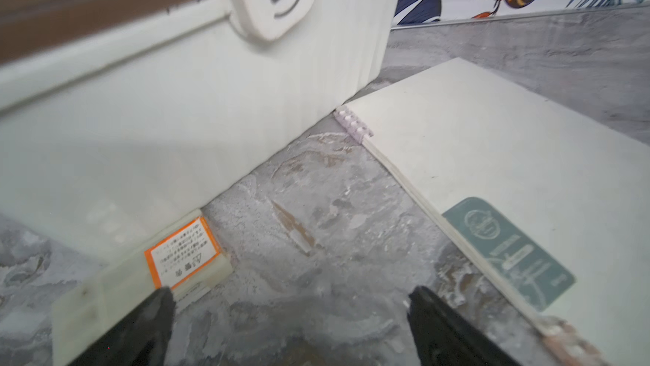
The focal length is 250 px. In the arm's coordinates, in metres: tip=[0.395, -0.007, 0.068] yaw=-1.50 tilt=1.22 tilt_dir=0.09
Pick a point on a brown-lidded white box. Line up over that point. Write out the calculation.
Brown-lidded white box: pixel (174, 105)
Going straight down, the gripper lands at: (301, 337)
Gap right in the picture ≈ -0.057 m
Gap up in the picture ≈ 0.075 m
Picture right, in the arm's axes = (cos(yaw), sin(yaw)) = (cos(-1.50), sin(-1.50)) = (0.071, -0.997)
Picture up, in the arm's axes = (-sin(yaw), cos(yaw)) = (0.997, 0.071)
Move = gap right × picture right + gap up × picture up = -0.057 × (0.071, -0.997) + 0.075 × (0.997, 0.071) = (0.071, 0.062) m
Goal = tip + move = (0.395, -0.007) + (0.071, 0.062) = (0.466, 0.055) m
Distance to move = √(0.071² + 0.062²) = 0.094 m
Lined up before moving (within 0.02 m)? 0.094 ≥ 0.02, so no
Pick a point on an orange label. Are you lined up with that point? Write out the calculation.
Orange label: pixel (181, 255)
Going straight down, the gripper lands at: (301, 337)
Gap right in the picture ≈ -0.074 m
Gap up in the picture ≈ 0.039 m
Picture right, in the arm's axes = (cos(yaw), sin(yaw)) = (cos(-1.50), sin(-1.50)) = (0.071, -0.997)
Picture up, in the arm's axes = (-sin(yaw), cos(yaw)) = (0.997, 0.071)
Move = gap right × picture right + gap up × picture up = -0.074 × (0.071, -0.997) + 0.039 × (0.997, 0.071) = (0.034, 0.077) m
Goal = tip + move = (0.395, -0.007) + (0.034, 0.077) = (0.429, 0.070) m
Distance to move = √(0.034² + 0.077²) = 0.084 m
Lined up (within 0.02 m)? 0.084 ≥ 0.02, so no
